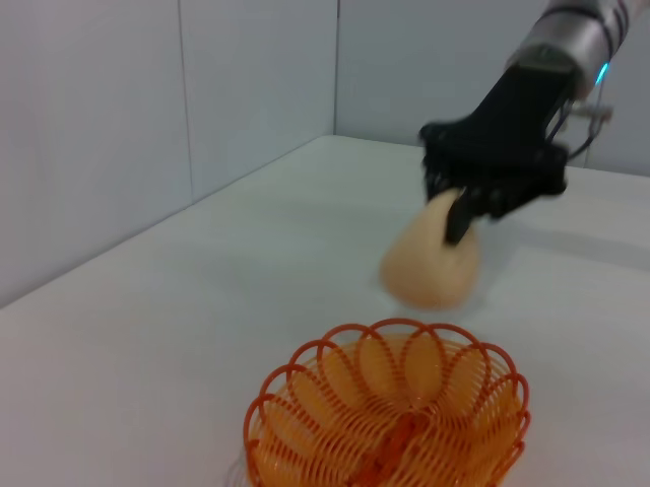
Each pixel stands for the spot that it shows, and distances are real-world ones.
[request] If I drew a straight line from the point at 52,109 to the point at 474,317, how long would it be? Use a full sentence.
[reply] Going straight from the point at 52,109 to the point at 474,317 covers 39.3 cm.
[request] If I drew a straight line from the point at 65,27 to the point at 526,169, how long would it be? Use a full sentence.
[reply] Going straight from the point at 65,27 to the point at 526,169 covers 38.3 cm.
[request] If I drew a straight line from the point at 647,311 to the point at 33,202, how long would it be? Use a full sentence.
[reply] Going straight from the point at 647,311 to the point at 33,202 covers 53.3 cm.
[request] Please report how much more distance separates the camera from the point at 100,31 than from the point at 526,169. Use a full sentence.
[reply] Along the optical axis, the point at 100,31 is offset behind the point at 526,169 by 14.8 cm.
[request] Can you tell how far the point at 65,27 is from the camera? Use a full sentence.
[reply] Along the camera's viewing axis, the point at 65,27 is 51.4 cm out.
